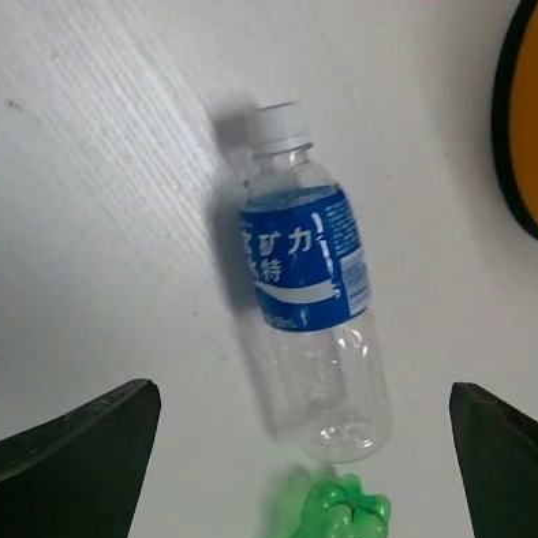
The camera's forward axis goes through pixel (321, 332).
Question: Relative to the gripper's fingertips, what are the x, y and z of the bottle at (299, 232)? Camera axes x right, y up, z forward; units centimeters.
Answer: -0.6, 6.7, 11.9

